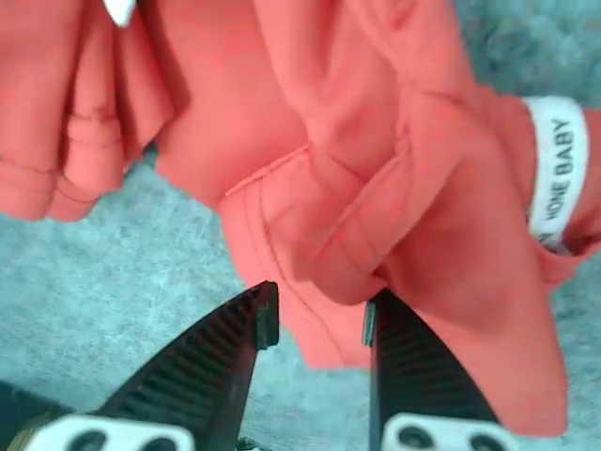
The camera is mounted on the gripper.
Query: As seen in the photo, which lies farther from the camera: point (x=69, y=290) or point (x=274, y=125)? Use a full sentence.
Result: Of point (x=69, y=290) and point (x=274, y=125), the one sitting further away is point (x=69, y=290).
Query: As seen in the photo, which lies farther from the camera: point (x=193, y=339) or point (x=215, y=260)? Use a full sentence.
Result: Of point (x=193, y=339) and point (x=215, y=260), the one sitting further away is point (x=215, y=260).
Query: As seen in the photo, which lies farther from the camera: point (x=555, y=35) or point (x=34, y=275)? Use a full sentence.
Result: Of point (x=555, y=35) and point (x=34, y=275), the one sitting further away is point (x=34, y=275).
